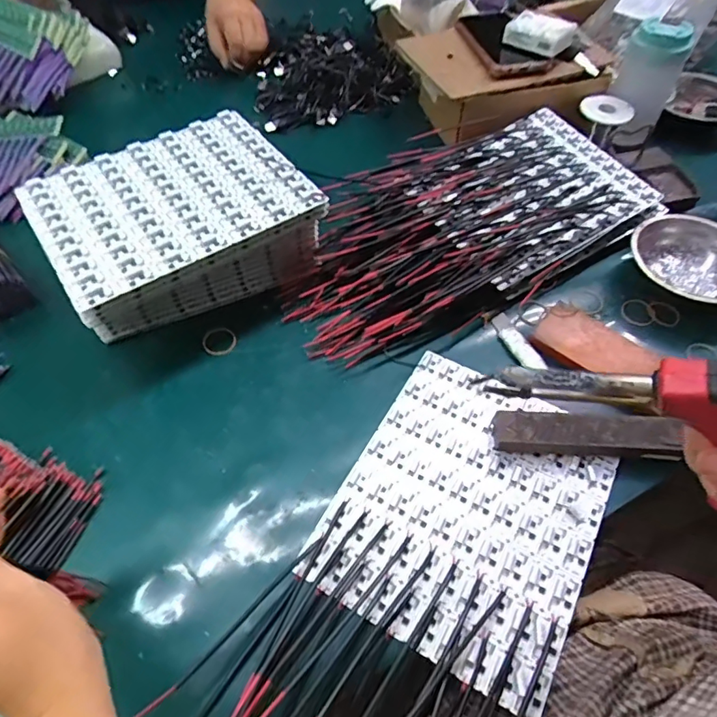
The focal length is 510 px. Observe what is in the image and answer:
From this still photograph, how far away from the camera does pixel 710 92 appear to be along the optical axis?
2.403 ft

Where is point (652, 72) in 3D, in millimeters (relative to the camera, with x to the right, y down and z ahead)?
(392, -383, 684)

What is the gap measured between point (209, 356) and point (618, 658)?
0.432 metres

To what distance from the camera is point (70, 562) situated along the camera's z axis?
1.299 feet

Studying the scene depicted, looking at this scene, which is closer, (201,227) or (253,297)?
(201,227)

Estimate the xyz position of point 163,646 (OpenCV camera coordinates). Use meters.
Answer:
(-0.139, 0.207, 0.367)

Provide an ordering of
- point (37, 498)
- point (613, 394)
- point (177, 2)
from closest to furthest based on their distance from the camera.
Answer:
point (613, 394), point (37, 498), point (177, 2)

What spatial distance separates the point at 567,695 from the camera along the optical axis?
0.375 m

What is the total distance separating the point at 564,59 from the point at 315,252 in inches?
18.05

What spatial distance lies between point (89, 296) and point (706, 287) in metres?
0.618

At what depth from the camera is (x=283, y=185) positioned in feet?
1.660

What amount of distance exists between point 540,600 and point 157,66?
908 mm

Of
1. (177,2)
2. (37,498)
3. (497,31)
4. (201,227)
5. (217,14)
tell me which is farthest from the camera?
(177,2)

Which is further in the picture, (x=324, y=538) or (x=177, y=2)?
(x=177, y=2)

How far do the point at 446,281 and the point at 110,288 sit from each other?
0.329 meters

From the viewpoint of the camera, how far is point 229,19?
0.762 m

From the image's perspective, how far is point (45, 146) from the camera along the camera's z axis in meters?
0.643

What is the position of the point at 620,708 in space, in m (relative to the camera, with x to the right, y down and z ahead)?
(0.178, 0.238, 0.349)

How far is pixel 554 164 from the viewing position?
24.32 inches

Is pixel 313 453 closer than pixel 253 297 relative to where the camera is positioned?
Yes

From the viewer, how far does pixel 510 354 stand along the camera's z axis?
51.6cm

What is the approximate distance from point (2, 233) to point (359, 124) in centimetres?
49.6

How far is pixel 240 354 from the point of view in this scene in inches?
20.26
